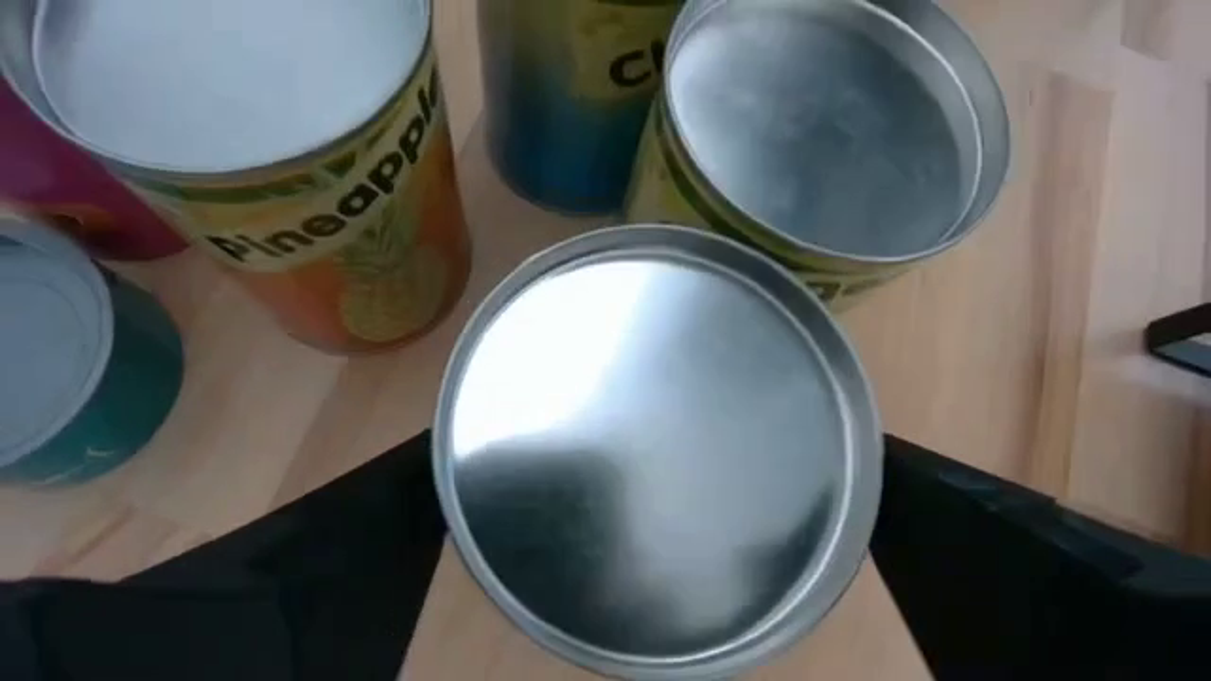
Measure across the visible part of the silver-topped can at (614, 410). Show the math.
Actual size ≈ 6.6 cm
Opposite edges: (494, 290), (819, 615)
Apparent size = √((819 - 494)² + (615 - 290)²) = 460 px
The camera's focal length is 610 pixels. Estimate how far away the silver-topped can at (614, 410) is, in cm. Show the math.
Depth = focal length × actual size / apparent size = 610 × 6.6 / 460 = 8.8 cm
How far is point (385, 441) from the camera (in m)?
0.178
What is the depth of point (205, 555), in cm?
6.2
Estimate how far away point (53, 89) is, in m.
0.099
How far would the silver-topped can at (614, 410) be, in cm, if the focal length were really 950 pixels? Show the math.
Depth = focal length × actual size / apparent size = 950 × 6.6 / 460 = 13.6 cm
